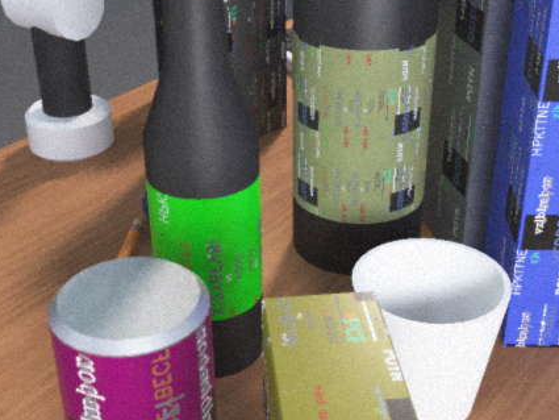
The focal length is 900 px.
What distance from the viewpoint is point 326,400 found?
0.800ft

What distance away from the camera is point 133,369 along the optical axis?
1.132 feet

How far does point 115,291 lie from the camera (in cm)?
37.0

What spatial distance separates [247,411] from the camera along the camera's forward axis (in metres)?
0.485

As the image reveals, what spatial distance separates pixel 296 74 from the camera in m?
0.555

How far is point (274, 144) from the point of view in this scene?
0.765 meters

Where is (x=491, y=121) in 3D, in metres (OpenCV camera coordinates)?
(0.127, -0.053, 0.546)

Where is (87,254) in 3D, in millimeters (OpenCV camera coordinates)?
(-132, 31, 619)

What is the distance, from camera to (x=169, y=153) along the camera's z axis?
441mm

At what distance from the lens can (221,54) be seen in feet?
1.424

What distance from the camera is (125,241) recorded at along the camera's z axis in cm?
62.0

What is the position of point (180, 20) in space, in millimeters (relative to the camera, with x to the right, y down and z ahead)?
(-46, -88, 420)
